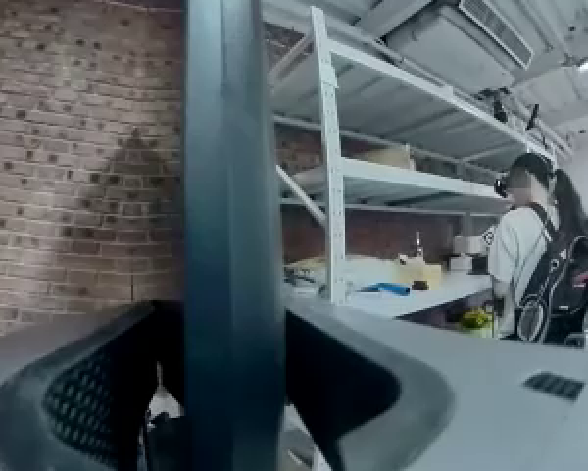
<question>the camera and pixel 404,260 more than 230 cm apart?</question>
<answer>No</answer>
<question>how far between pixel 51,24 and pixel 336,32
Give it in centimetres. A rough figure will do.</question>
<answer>Around 168 cm, point to point.</answer>
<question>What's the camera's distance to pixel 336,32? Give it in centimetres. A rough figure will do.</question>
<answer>I'd estimate 165 cm.</answer>
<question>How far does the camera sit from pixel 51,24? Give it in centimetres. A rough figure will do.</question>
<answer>I'd estimate 82 cm.</answer>
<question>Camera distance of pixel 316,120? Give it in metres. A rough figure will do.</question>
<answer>It's about 1.52 m away.</answer>
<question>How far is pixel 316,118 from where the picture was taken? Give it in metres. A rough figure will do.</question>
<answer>The camera is 1.51 m from pixel 316,118.</answer>
